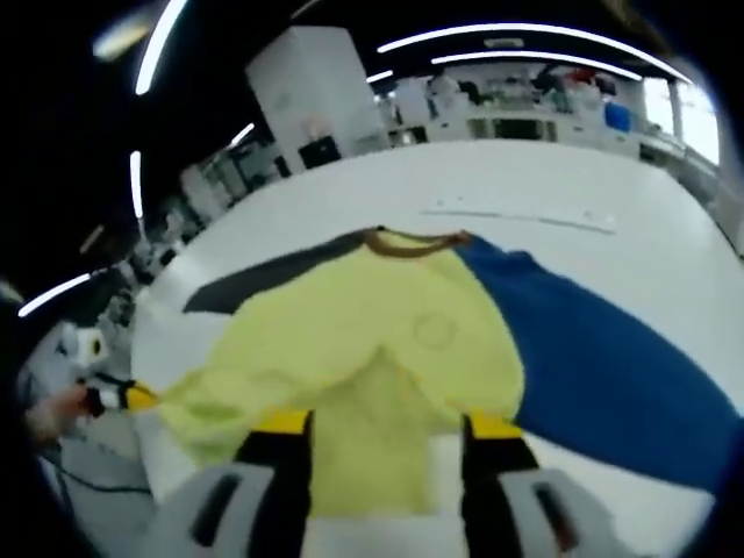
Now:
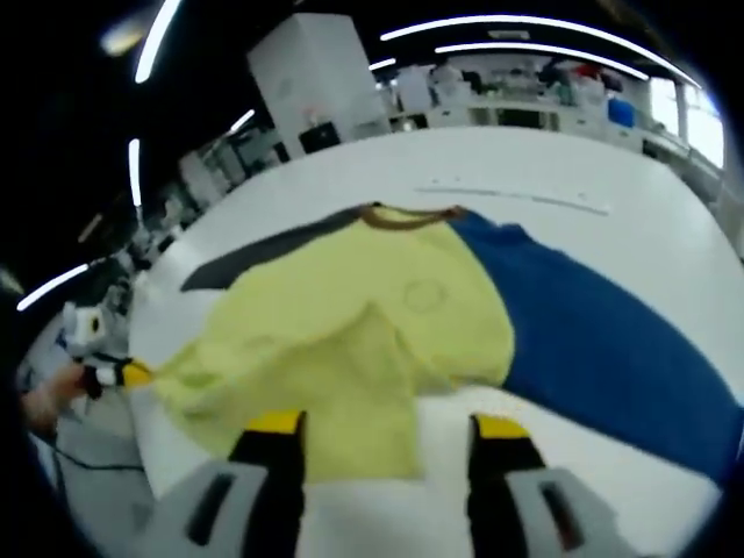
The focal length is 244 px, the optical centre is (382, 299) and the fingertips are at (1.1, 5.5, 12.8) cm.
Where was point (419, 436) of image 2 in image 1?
[430, 475]
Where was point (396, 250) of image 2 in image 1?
[403, 280]
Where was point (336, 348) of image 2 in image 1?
[345, 383]
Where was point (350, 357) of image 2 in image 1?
[360, 392]
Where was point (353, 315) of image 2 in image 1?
[363, 350]
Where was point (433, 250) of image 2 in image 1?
[440, 280]
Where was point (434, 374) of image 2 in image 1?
[445, 414]
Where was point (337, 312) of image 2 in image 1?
[346, 346]
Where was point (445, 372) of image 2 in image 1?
[456, 412]
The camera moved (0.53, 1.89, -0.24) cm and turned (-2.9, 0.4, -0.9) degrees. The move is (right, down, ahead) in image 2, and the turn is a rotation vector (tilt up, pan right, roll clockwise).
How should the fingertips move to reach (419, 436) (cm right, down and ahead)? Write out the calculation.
In image 1: (430, 475)
Lens distortion: too large to triangulate
Depth ≈ 12.7 cm
Right of the camera ≈ 2.2 cm
Down from the camera ≈ 8.1 cm
From the fingertips = (right, down, depth) - fingertips = (2.2, 8.1, 12.7) - (1.1, 5.5, 12.8) = (1.1, 2.6, -0.1) cm
Between the fingers? no
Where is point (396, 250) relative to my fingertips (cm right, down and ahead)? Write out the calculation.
In image 1: (403, 280)
Lens distortion: small
With the camera's turn undone = (403, 280) rotated by (2.9, -0.4, 0.9) degrees = (402, 268)
Shift in y = 268 - 250 = 18 px
Pixels from centre = 268 - 299 = -31 px
Depth = (focal length * move down - pixels from centre * move ahead) / shift = (244 * 1.89 - (-31) * (-0.24)) / 18 = (461.16 - 7.44) / 18 = 453.72 / 18 = 25.2 cm
Right of the camera = (x - centre x) * depth / focal length = (396 - 382) * 25.2 / 244 = 1.4 cm
Down from the camera = (y - centre y) * depth / focal length = (250 - 299) * 25.2 / 244 = -5.1 cm
From the fingertips = (right, down, depth) - fingertips = (1.4, -5.1, 25.2) - (1.1, 5.5, 12.8) = (0.3, -10.6, 12.4) cm
Between the fingers? no
